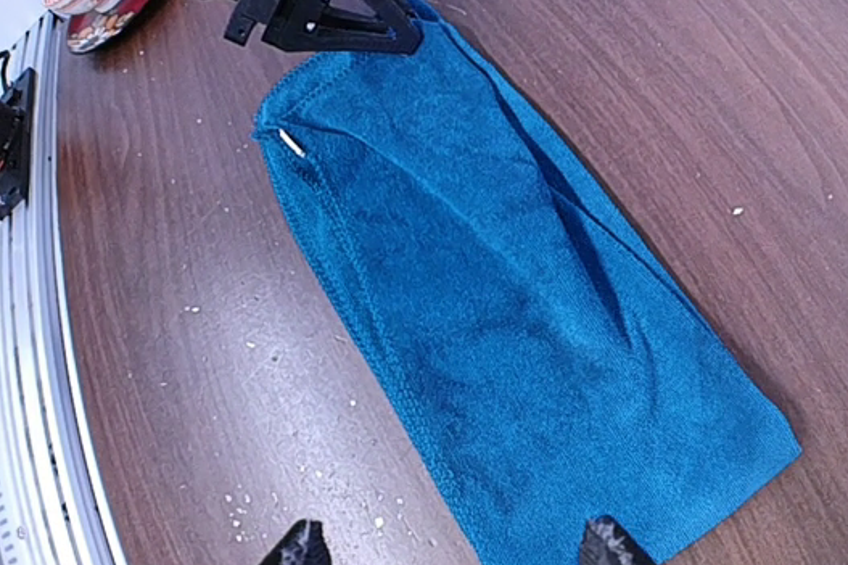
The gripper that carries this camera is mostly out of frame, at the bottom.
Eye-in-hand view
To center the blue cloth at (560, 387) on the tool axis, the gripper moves 48 mm right and 59 mm down.
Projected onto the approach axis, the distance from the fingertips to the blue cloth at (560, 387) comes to 126 mm.
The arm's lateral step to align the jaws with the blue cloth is 48 mm right.
